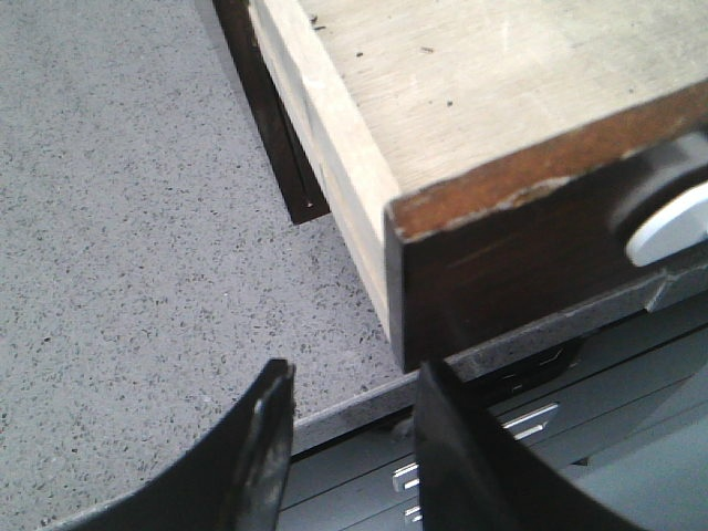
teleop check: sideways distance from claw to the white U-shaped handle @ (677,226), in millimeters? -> right 67 mm
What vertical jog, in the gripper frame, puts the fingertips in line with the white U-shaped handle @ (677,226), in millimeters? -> up 35 mm
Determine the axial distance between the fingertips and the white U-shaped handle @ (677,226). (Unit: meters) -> 0.009 m
